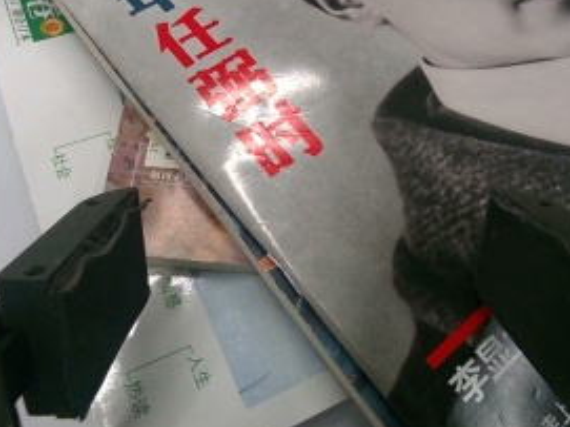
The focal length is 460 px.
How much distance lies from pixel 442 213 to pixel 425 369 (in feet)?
0.117

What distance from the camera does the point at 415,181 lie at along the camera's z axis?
0.110 metres

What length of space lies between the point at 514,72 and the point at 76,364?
132 millimetres

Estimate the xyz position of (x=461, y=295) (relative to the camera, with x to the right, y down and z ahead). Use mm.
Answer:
(39, 18, 100)

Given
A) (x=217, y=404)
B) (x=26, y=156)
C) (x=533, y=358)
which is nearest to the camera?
(x=533, y=358)

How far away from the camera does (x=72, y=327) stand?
67 mm

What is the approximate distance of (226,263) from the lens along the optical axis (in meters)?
0.113

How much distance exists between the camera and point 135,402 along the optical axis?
10.2 centimetres

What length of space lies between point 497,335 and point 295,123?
0.221 feet

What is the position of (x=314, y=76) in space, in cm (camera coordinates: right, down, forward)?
(0.8, -3.6, 12.2)

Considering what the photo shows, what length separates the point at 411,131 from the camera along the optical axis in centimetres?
11.7

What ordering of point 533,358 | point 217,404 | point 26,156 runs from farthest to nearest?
1. point 26,156
2. point 217,404
3. point 533,358

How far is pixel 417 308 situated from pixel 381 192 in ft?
0.092

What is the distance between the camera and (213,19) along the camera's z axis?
0.128 m

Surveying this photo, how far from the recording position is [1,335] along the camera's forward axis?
0.063 meters

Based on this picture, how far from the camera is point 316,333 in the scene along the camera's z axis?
3.75 inches

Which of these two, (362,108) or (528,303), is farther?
(362,108)

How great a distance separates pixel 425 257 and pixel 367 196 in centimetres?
1.9

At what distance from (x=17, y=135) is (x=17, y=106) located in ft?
0.035

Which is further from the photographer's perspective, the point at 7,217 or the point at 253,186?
the point at 7,217

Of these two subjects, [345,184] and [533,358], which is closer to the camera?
[533,358]

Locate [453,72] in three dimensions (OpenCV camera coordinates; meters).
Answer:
(0.047, -0.039, 0.127)

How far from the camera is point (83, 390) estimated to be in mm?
70
